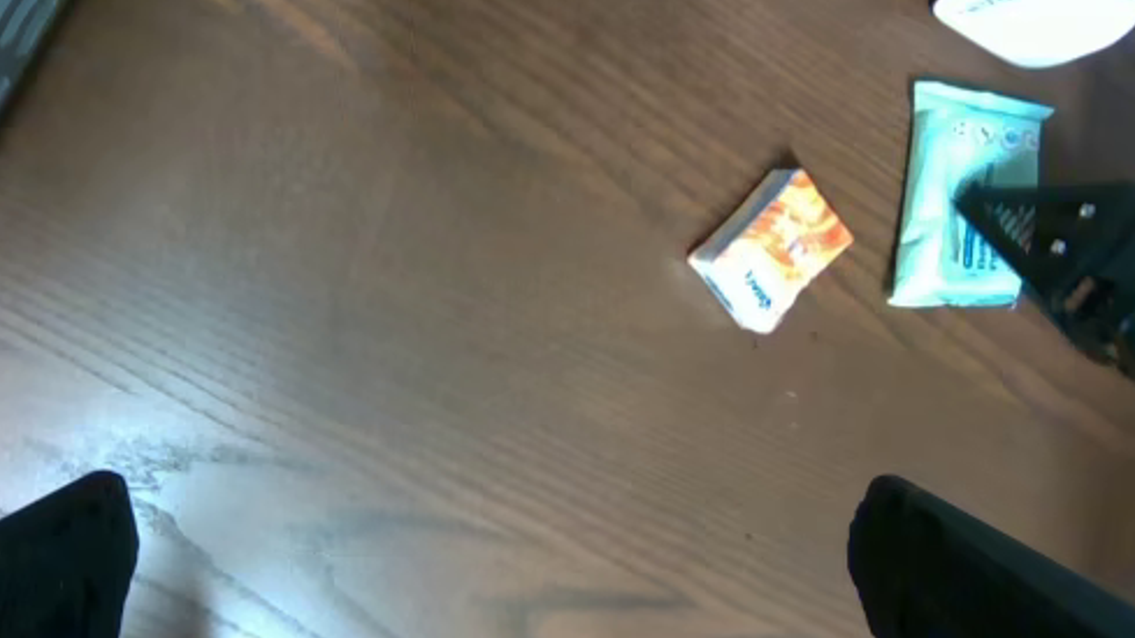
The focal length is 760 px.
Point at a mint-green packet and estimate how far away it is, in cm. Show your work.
Pixel: (976, 128)
Opposite edges: (946, 305), (984, 95)
Apparent size = √((984 − 946)² + (305 − 95)²) = 213 px
Actual size ≈ 12.9 cm
Distance = focal length × actual size / apparent size = 760 × 12.9 / 213 = 46.0 cm
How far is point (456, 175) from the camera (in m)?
0.378
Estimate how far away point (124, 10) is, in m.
0.341
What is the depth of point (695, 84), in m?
0.406
